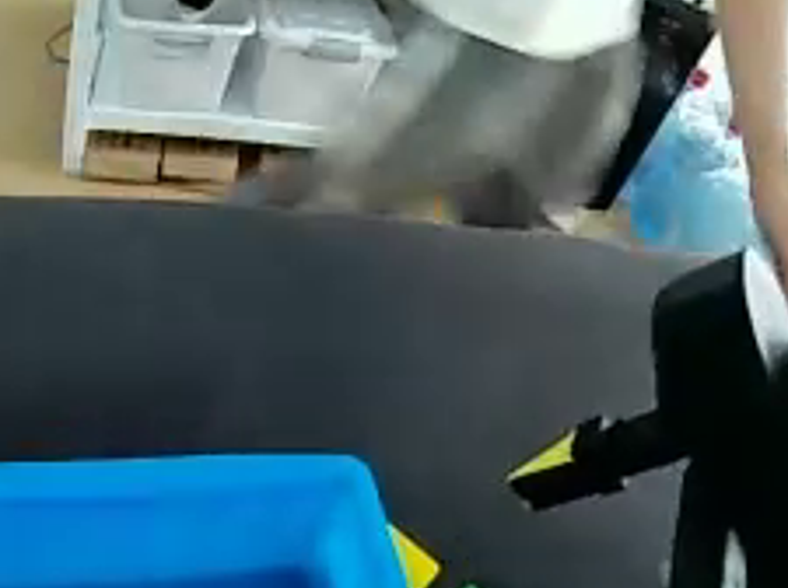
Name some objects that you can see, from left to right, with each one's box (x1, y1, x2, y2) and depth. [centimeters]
1. cardboard box: [84, 133, 161, 186]; 140.7 cm
2. white shelf: [88, 105, 326, 150]; 143.5 cm

